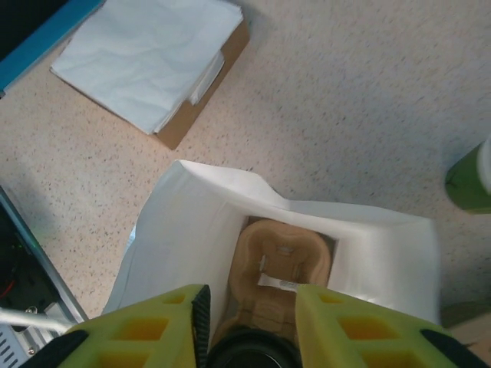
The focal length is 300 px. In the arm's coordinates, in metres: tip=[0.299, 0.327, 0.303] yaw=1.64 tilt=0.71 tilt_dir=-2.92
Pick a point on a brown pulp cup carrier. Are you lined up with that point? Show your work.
Brown pulp cup carrier: pixel (277, 249)
Where the gripper would land, going straight down: (281, 271)
Error right in the image ≈ -0.004 m
Error up in the image ≈ 0.025 m
Image right, in the arm's axes = (cos(yaw), sin(yaw)) = (cos(1.64), sin(1.64)) = (-0.069, 0.998)
Image up, in the arm's axes = (-sin(yaw), cos(yaw)) = (-0.998, -0.069)
Move = error right × image right + error up × image up = -0.004 × (-0.069, 0.998) + 0.025 × (-0.998, -0.069) = (-0.025, -0.006) m
Goal = tip + move = (0.299, 0.327) + (-0.025, -0.006) = (0.274, 0.321) m
Distance to move = √((-0.025)² + (-0.006)²) = 0.026 m
Lined up (within 0.02 m)? 0.026 ≥ 0.02, so no
